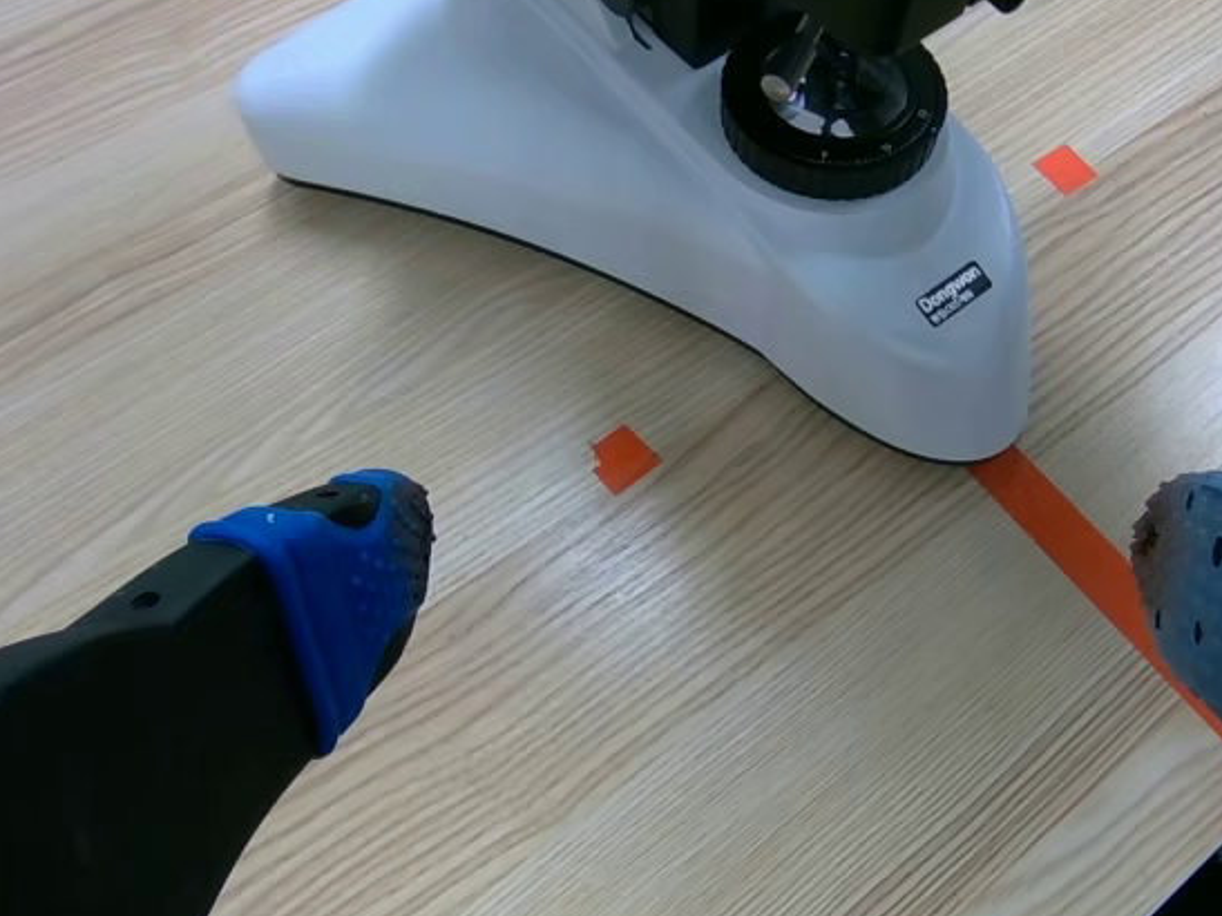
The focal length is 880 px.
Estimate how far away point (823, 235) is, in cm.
24.9
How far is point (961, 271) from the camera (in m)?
0.257
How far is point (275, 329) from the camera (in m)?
0.311
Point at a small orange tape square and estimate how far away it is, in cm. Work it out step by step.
Pixel: (626, 456)
Opposite edges: (600, 475), (644, 442)
Size in the image = sqrt((644 - 600)^2 + (475 - 442)^2) = 55 px
True size ≈ 1.9 cm
Distance = focal length * true size / size in the image = 880 * 1.9 / 55 = 30.4 cm
